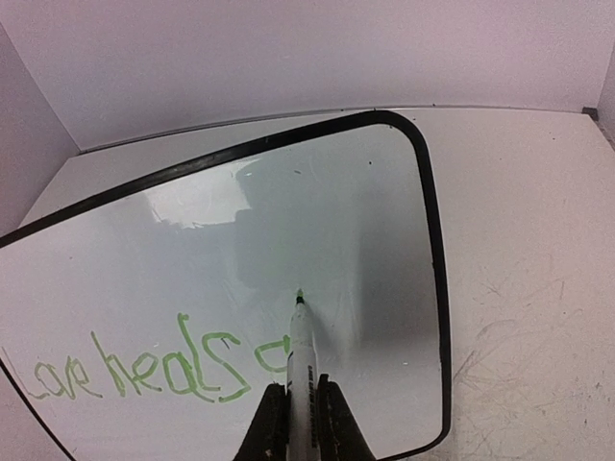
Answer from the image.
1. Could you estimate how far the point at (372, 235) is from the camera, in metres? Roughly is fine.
0.13 metres.
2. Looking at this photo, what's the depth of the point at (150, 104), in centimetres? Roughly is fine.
60 centimetres.
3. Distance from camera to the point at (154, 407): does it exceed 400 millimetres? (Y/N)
N.
